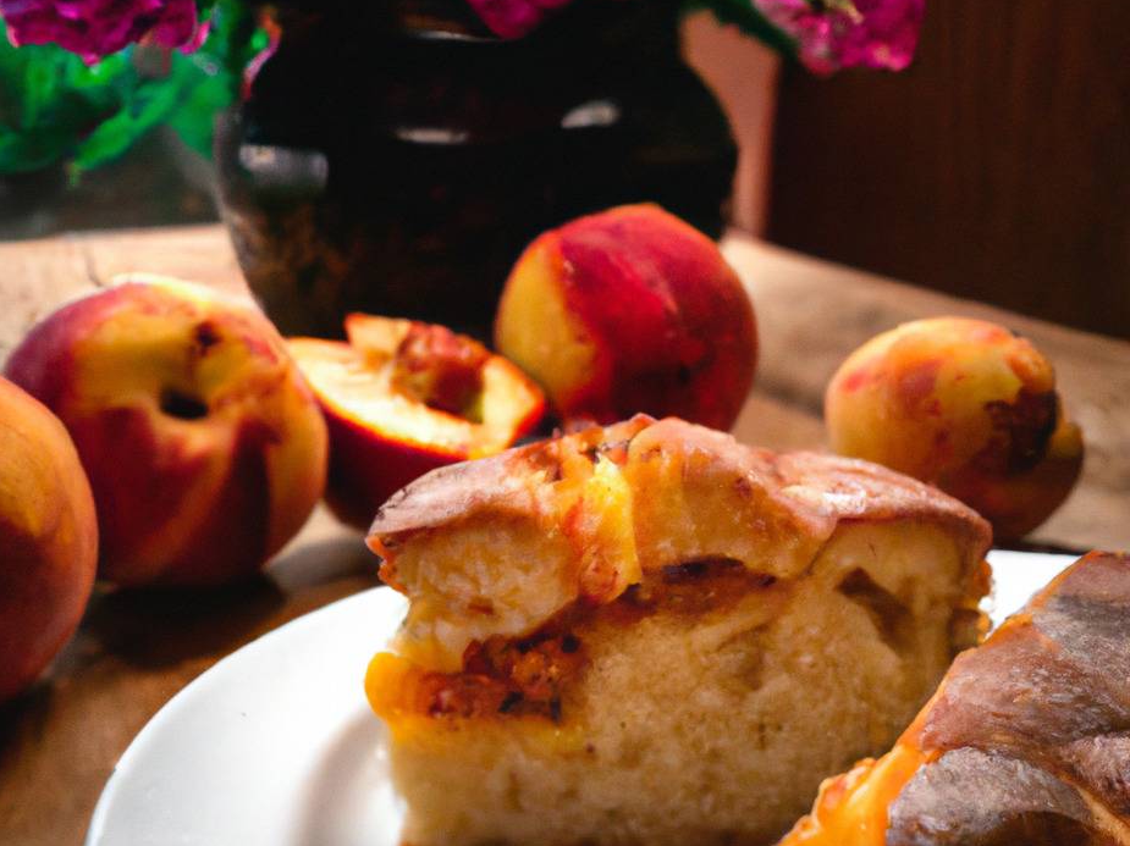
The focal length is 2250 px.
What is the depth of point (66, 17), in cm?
58.6
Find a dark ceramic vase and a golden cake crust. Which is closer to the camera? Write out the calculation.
Dark ceramic vase: at (452, 148), depth ≈ 62.5 cm
Golden cake crust: at (656, 641), depth ≈ 46.5 cm
Compare the depths: 46.5 < 62.5
Answer: golden cake crust
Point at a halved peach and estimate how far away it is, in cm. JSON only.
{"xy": [408, 405], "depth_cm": 58.3}
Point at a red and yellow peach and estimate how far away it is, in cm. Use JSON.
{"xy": [181, 426], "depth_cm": 53.3}
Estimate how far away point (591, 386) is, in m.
0.594
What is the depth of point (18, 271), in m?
0.740
